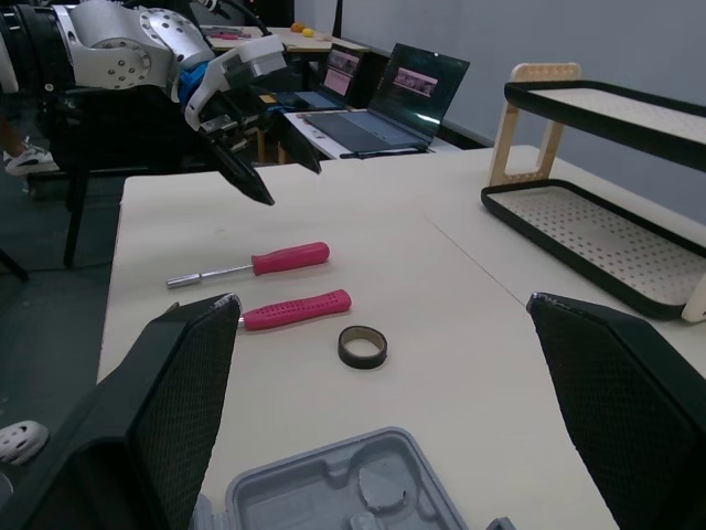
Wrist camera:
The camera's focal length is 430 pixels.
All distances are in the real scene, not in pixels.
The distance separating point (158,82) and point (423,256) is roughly 0.322 m.
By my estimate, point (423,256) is 0.497 m from the camera.
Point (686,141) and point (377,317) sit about 0.305 m from each other.
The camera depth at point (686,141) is 0.357 m.
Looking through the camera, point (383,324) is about 0.395 m away.
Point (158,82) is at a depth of 0.392 m.
